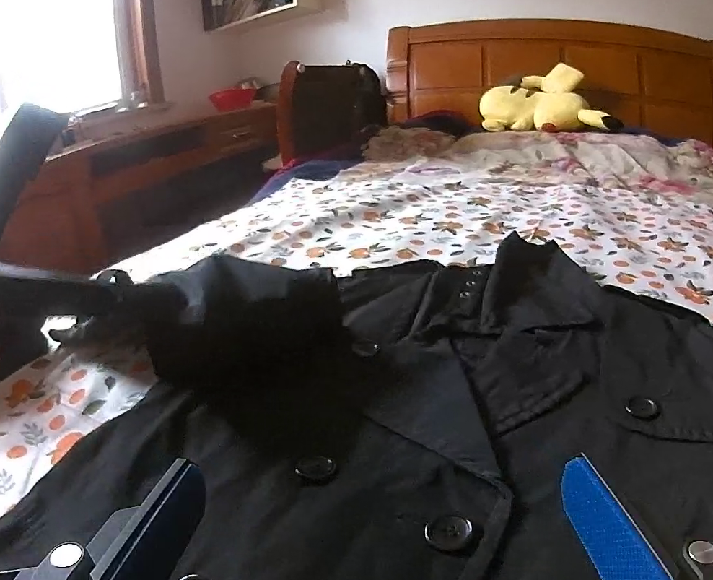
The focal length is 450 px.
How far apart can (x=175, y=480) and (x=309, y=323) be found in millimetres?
247

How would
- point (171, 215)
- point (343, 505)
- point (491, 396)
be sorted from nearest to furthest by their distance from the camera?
1. point (343, 505)
2. point (491, 396)
3. point (171, 215)

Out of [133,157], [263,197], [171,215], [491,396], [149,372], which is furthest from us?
[171,215]

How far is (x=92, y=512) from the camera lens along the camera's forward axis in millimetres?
210

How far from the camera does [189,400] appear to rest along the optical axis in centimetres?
30.2

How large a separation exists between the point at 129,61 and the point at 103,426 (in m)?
1.955

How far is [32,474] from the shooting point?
253mm

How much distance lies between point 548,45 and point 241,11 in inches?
55.21

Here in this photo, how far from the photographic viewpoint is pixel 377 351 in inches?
13.78

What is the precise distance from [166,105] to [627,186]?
1820 mm

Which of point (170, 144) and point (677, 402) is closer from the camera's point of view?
point (677, 402)

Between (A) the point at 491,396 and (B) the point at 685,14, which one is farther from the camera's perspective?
(B) the point at 685,14

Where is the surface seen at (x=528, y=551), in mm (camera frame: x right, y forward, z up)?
(77, 164, -117)

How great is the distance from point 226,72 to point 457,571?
2.380 meters

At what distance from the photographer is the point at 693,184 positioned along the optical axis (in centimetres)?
87.8

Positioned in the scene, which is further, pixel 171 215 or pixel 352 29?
pixel 352 29

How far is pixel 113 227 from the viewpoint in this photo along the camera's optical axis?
1.221m

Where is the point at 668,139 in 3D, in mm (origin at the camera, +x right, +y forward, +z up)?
(1054, 1192, 552)

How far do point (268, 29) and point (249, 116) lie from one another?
2.258 feet

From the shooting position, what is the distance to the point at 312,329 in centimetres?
34.3

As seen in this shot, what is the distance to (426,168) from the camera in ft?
3.856

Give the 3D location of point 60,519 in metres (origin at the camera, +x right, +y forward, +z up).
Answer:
(-0.187, 0.202, -0.134)

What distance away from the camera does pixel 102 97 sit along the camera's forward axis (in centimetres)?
157.5
